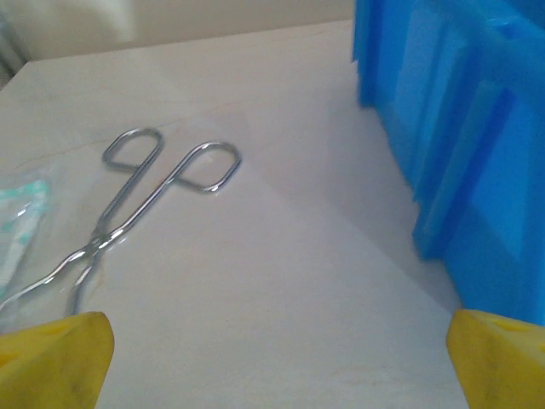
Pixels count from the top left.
Prompt: Is the gap between the camera and point (503,186) smaller than 7.2 in?
A. No
B. Yes
Response: B

Prompt: What is the depth separation between point (117,254) and point (148,106), the farther of the two?
A. 8.0 in
B. 5.6 in
C. 11.3 in
D. 4.0 in
Response: D

Prompt: Farther one, point (256,146) or point (34,269)?
A. point (256,146)
B. point (34,269)
Response: A

Prompt: Of point (362,193) and point (473,396), which lies nearer to the camera?
A. point (473,396)
B. point (362,193)
Response: A

Prompt: Point (473,396) is how far from point (148,106)?
A. 11.7 in
B. 7.9 in
Response: A

Prompt: What's the as-the-crow-flies distance from point (362,193) to point (117,254)?
A. 61.9 in
B. 28.3 in
C. 5.9 in
D. 12.9 in
Response: C

Prompt: Measure how far point (503,186) and point (34,269) are from each other.
A. 9.2 in
B. 15.6 in
C. 5.5 in
D. 3.2 in
Response: A

